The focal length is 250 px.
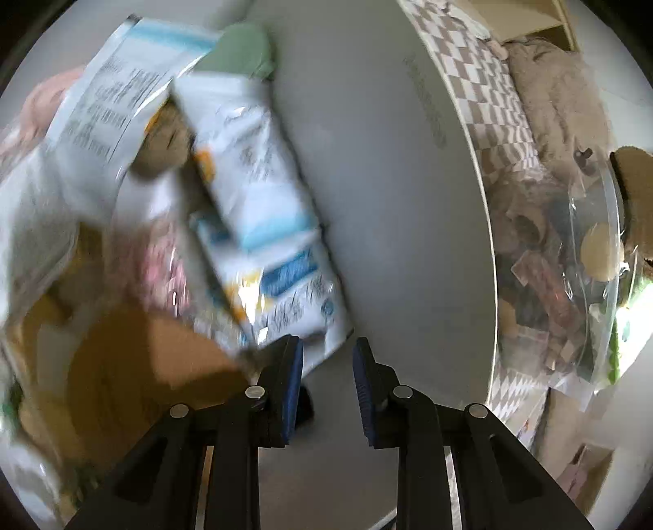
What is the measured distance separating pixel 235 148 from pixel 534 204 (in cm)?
26.4

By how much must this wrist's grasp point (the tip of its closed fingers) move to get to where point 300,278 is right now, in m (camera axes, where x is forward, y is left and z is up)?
(-0.016, 0.014, 0.037)

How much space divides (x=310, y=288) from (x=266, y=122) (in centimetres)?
7.9

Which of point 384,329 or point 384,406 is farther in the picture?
point 384,329

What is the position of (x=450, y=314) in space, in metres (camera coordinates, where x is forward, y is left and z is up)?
(0.087, -0.047, -0.014)

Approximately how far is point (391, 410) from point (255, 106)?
130mm

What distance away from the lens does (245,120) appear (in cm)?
8.8

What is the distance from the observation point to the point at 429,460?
0.045 metres

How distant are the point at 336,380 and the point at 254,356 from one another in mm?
71

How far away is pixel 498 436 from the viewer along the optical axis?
4.9 centimetres

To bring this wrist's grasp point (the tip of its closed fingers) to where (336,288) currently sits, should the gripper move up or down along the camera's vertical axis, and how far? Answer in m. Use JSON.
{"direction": "up", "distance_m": 0.032}

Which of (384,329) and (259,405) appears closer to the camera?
(259,405)

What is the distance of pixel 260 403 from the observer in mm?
68

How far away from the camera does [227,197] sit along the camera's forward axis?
0.085 meters

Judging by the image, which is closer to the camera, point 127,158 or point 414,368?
point 127,158

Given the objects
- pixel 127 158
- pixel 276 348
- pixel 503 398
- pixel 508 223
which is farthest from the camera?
pixel 503 398

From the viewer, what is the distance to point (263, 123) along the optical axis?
0.300 feet

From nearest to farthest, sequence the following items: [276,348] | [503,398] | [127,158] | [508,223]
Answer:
[127,158] < [276,348] < [508,223] < [503,398]

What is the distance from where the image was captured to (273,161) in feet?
0.312

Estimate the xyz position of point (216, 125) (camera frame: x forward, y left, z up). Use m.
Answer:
(0.082, 0.046, 0.062)

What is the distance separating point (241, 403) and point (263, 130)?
10.4cm

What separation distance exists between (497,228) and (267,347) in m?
0.277

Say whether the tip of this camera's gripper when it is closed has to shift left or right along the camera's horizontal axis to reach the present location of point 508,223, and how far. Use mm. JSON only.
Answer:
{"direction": "right", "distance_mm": 200}

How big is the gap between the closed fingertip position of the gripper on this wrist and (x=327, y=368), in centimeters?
3.1

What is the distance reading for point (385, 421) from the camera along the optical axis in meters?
0.066

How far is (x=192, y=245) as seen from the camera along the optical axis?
93mm

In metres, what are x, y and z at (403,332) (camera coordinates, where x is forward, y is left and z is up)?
(0.111, -0.035, -0.025)
